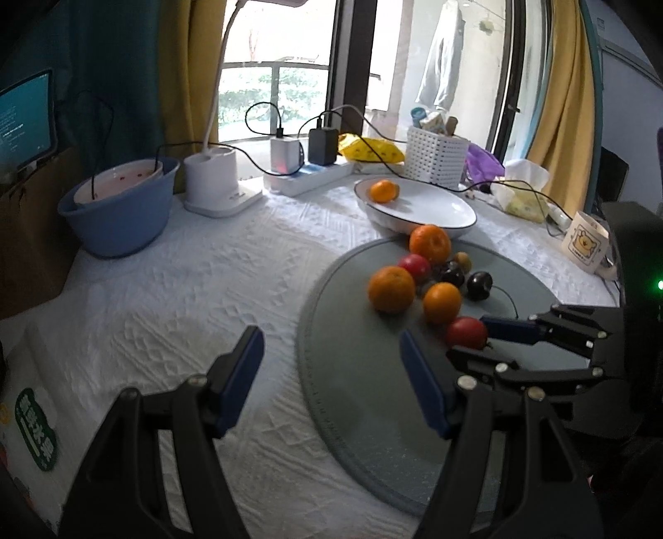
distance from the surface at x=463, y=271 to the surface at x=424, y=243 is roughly 1.9 inches
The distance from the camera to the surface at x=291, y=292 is 8.5 inches.
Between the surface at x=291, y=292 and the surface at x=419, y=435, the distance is 6.0 inches.
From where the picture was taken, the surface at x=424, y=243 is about 9.3 inches away.
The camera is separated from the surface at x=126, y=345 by 5.7 inches.
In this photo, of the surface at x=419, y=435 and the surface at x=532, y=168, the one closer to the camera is the surface at x=419, y=435.
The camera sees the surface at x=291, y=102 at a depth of 68.2 inches.
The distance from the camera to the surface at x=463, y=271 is 8.8 inches.
